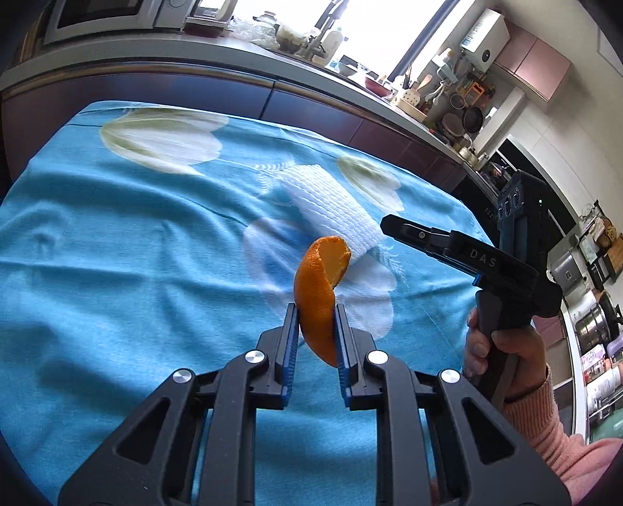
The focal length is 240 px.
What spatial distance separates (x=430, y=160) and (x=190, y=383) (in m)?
1.347

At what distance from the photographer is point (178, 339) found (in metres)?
0.110

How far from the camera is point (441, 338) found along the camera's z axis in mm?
216

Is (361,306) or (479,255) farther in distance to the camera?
(361,306)

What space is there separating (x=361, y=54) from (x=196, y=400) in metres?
1.630

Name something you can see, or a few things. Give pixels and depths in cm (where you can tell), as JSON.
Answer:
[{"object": "white foam fruit net", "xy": [331, 209]}, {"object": "blue flowered tablecloth", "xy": [117, 253], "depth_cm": 11.6}, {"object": "curled orange peel", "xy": [318, 288], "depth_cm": 12.0}]

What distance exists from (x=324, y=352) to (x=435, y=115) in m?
2.033

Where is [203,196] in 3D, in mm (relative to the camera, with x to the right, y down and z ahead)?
(-92, -46, 180)

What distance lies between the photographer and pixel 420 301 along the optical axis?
0.237 m

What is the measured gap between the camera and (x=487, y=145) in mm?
1442

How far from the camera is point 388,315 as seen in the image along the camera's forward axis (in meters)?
0.201

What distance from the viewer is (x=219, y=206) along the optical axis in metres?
0.184

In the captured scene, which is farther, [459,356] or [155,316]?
[459,356]

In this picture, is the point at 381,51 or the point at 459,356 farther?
the point at 381,51

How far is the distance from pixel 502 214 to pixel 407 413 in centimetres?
24.2

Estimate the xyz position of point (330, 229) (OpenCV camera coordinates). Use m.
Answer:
(0.014, -0.020, 0.208)

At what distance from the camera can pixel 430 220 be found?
39.0cm

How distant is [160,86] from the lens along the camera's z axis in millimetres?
327
